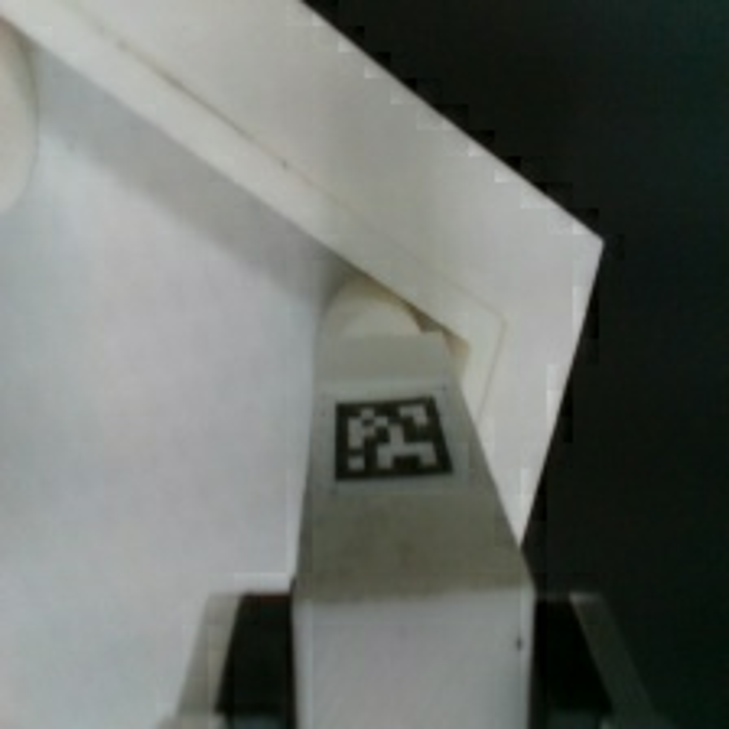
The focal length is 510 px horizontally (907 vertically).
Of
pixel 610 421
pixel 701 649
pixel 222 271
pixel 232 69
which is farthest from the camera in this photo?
pixel 701 649

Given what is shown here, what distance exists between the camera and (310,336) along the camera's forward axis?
165 millimetres

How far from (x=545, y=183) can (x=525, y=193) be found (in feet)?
0.110

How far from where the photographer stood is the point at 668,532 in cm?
19.3

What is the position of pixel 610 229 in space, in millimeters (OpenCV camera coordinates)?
(80, -24, 172)

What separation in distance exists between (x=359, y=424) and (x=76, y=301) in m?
0.106

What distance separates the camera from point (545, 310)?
143mm

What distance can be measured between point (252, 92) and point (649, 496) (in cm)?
16.0

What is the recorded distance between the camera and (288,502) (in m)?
0.172

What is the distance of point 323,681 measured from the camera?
68 mm

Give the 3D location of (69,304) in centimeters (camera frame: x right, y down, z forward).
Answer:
(-9.0, -0.9, 15.4)

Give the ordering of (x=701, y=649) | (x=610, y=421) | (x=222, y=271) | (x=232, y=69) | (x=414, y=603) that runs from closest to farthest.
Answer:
1. (x=414, y=603)
2. (x=232, y=69)
3. (x=222, y=271)
4. (x=610, y=421)
5. (x=701, y=649)

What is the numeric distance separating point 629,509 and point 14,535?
210 millimetres

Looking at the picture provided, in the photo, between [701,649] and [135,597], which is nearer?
[135,597]

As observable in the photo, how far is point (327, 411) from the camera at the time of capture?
9.7cm

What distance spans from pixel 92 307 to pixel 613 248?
166mm

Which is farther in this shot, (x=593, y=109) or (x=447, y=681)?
(x=593, y=109)

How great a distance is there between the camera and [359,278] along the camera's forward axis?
15.8cm

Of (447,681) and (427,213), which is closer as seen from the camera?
(447,681)

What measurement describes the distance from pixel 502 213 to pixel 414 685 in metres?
0.088

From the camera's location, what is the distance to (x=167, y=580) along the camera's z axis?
172 millimetres

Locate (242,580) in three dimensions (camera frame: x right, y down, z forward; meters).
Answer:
(-0.043, 0.043, 0.175)

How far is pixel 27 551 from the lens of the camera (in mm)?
164
